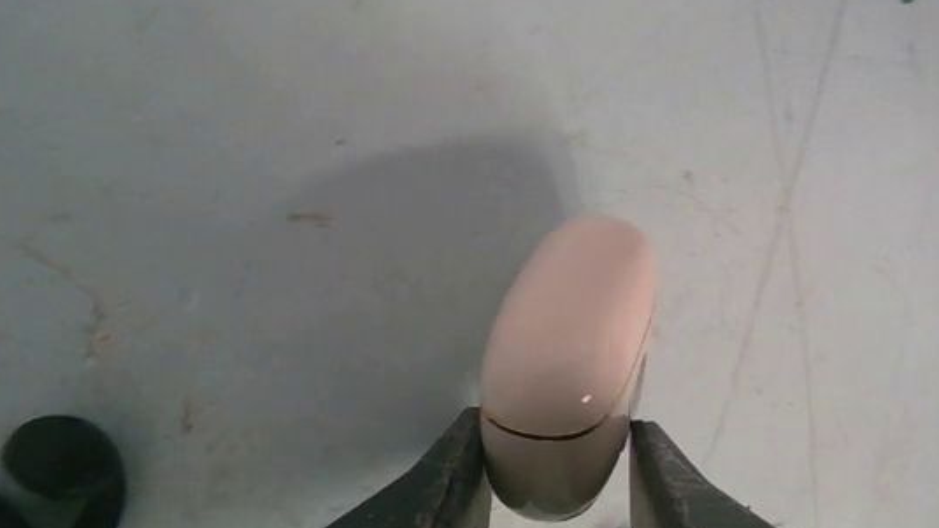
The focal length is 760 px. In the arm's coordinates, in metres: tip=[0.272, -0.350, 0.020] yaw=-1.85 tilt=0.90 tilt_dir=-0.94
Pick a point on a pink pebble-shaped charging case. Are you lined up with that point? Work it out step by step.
Pink pebble-shaped charging case: at (569, 335)
Going straight down, the gripper lands at: (520, 418)
Gap right in the image ≈ -0.016 m, ignoring height (the point only appears right of the landing spot because of the viewpoint)
Gap up in the image ≈ 0.026 m
Image right, in the arm's axes = (cos(yaw), sin(yaw)) = (cos(-1.85), sin(-1.85)) = (-0.276, -0.961)
Image up, in the arm's axes = (-sin(yaw), cos(yaw)) = (0.961, -0.276)
Move = gap right × image right + gap up × image up = -0.016 × (-0.276, -0.961) + 0.026 × (0.961, -0.276) = (0.029, 0.008) m
New position = tip + move = (0.272, -0.350) + (0.029, 0.008) = (0.301, -0.342) m
Distance to move = √(0.029² + 0.008²) = 0.030 m
Lined up (within 0.02 m)? 0.030 ≥ 0.02, so no
